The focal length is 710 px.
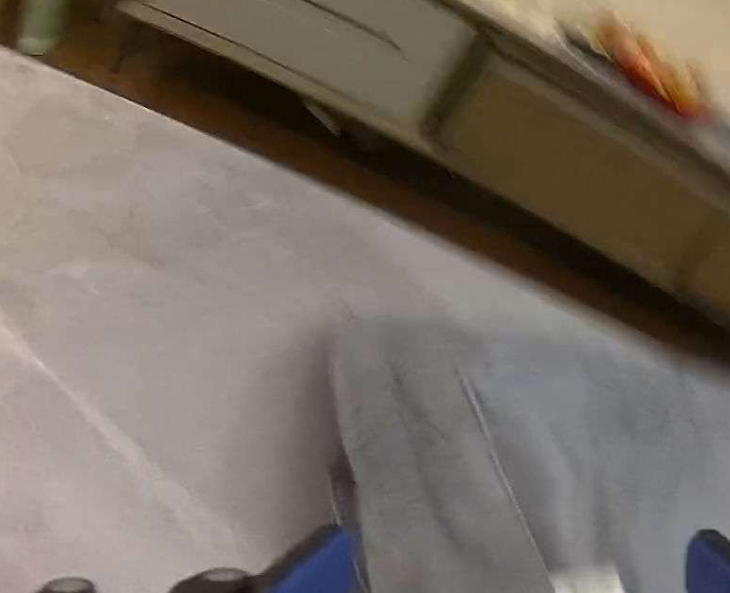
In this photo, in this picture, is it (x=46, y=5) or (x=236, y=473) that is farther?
(x=46, y=5)

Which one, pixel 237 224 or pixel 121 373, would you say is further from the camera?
pixel 237 224

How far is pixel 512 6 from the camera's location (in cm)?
130.7

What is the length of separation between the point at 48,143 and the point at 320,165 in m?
1.065

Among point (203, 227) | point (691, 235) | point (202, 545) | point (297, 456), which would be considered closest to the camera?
point (202, 545)

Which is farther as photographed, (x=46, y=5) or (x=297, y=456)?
(x=46, y=5)

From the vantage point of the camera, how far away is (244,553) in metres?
0.243

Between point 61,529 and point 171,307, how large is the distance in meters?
0.124

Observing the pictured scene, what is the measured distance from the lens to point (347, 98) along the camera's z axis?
1.363m

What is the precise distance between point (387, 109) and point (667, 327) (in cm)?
78.1

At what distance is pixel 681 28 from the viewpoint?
1.473 m

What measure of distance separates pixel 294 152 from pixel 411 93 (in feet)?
0.861

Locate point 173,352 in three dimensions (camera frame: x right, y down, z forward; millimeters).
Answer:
(-84, 23, 300)

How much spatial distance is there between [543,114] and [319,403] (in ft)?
3.543

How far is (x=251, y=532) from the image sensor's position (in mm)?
251

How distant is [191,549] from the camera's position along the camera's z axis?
23.6 cm

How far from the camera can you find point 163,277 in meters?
0.331

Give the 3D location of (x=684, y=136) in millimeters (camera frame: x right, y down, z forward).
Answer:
(606, -327, 1261)

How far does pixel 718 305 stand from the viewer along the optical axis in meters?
1.411

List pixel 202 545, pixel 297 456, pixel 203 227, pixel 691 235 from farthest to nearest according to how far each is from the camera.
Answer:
1. pixel 691 235
2. pixel 203 227
3. pixel 297 456
4. pixel 202 545

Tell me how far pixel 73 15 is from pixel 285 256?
146.0 centimetres

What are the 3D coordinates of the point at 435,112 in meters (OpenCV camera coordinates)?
(0.127, -0.360, 1.350)

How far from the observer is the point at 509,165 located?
1337mm
